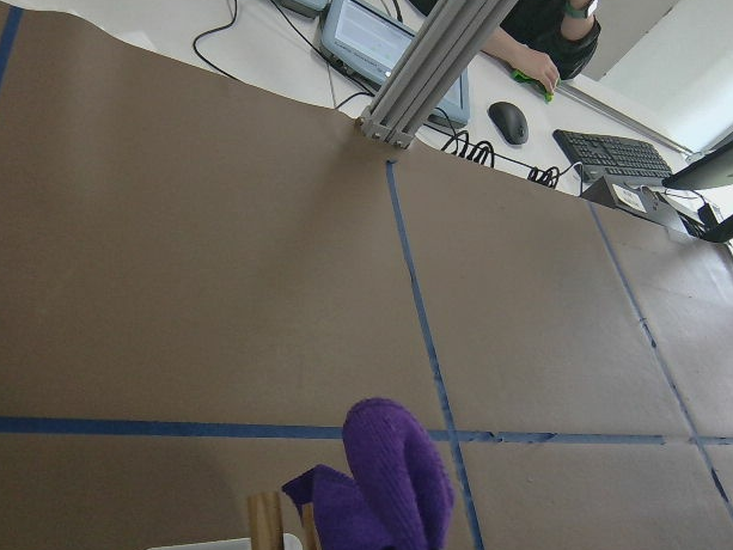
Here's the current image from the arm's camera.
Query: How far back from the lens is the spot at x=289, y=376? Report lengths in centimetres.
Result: About 45.6 centimetres
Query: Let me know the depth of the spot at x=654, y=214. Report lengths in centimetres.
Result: About 111.5 centimetres
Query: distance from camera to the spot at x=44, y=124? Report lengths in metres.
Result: About 0.470 metres
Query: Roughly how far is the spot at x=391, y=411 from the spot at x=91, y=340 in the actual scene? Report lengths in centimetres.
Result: About 28.5 centimetres
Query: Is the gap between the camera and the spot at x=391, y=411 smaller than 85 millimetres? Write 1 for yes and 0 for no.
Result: 0
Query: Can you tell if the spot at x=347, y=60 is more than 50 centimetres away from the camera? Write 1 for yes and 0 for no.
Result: 1
